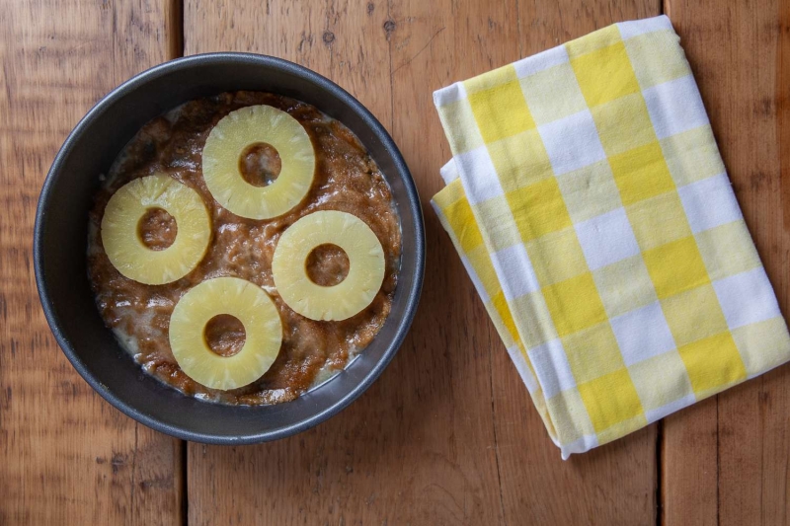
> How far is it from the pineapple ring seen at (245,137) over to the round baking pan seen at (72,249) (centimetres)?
13.8 centimetres
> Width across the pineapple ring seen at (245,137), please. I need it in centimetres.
7.6 centimetres
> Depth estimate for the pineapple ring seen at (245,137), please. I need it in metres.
0.536 metres
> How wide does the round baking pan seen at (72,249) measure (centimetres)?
25.2 centimetres
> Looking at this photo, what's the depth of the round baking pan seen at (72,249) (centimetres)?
53.4 centimetres
